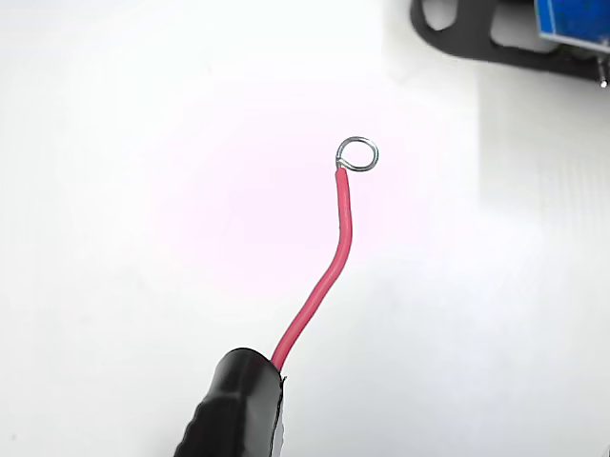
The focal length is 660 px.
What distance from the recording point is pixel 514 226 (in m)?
0.290

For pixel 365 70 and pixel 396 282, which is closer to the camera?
pixel 396 282

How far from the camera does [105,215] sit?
30.4cm

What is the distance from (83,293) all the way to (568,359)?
21.8cm

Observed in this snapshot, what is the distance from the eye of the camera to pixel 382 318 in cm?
27.2

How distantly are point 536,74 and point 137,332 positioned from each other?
0.244 metres

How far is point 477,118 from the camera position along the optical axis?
0.321m

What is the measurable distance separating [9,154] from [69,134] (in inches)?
1.56

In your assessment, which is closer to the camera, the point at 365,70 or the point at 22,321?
the point at 22,321

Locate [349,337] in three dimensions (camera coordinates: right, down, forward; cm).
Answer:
(1.1, 4.4, 26.8)

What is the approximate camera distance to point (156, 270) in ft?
0.945

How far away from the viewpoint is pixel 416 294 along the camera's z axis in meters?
0.276

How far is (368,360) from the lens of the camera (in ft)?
0.862

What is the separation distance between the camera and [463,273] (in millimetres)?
280

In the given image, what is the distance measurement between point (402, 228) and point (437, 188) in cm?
2.7

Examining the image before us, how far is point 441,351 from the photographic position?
0.263 meters

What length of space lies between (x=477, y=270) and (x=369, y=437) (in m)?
0.087

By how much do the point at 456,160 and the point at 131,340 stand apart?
172 mm

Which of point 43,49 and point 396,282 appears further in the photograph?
point 43,49

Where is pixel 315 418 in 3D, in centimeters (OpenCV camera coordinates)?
(-0.3, 7.4, 25.2)

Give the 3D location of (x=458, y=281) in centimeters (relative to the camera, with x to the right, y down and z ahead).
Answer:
(5.8, 2.2, 27.8)
